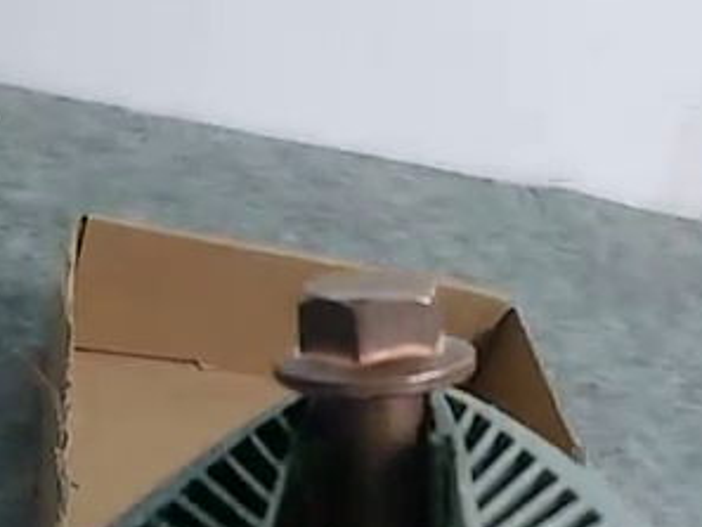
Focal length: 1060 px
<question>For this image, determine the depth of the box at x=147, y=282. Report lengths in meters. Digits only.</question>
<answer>0.340</answer>
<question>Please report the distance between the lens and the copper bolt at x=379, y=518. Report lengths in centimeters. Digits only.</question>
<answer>10.9</answer>
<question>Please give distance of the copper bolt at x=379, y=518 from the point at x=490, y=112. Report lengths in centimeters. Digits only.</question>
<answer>46.0</answer>
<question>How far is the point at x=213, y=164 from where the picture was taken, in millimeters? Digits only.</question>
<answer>479</answer>
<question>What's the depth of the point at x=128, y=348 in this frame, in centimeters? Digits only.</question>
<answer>35.4</answer>
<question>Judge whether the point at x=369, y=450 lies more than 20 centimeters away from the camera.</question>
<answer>No.</answer>
